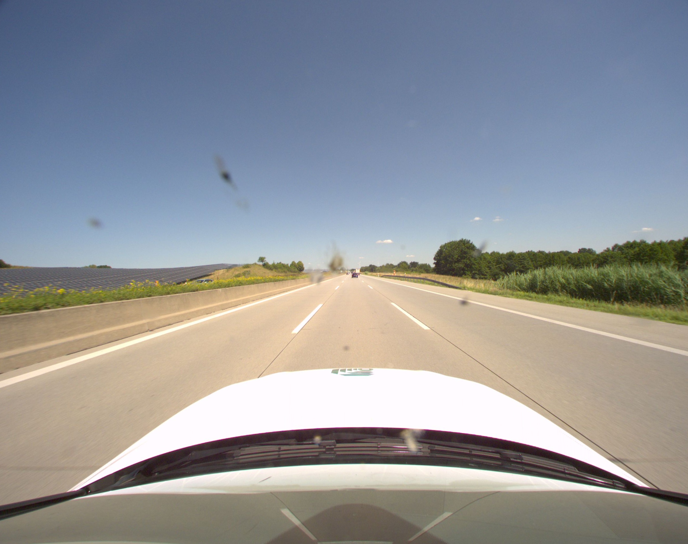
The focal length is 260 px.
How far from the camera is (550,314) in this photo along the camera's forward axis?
8631 mm

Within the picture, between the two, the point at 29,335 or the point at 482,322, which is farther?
the point at 482,322

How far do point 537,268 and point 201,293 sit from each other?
21716mm

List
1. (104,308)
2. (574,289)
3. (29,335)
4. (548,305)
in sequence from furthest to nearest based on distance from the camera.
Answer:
(574,289) → (548,305) → (104,308) → (29,335)

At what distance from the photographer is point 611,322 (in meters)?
7.15

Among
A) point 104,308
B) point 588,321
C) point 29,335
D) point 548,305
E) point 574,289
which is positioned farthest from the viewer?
point 574,289

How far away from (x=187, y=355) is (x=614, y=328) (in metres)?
9.80

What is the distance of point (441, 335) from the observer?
19.8 feet

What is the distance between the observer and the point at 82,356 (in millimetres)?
4926

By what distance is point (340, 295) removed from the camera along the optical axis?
17500mm

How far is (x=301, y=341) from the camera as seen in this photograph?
18.9ft

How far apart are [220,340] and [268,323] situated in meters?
2.12

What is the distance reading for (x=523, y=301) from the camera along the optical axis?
12.1 metres

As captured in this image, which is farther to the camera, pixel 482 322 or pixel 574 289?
pixel 574 289

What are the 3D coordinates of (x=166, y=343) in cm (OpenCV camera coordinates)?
(-415, 162, 584)

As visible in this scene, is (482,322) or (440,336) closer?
(440,336)

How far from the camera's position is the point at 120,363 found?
14.7 ft

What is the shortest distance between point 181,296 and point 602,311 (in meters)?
14.6

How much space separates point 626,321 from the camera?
731 centimetres

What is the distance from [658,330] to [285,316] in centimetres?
1005

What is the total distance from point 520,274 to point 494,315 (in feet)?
51.7

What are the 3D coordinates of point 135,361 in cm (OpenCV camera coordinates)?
(-378, 160, 457)

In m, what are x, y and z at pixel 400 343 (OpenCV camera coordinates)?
(1.09, 1.51, 5.40)
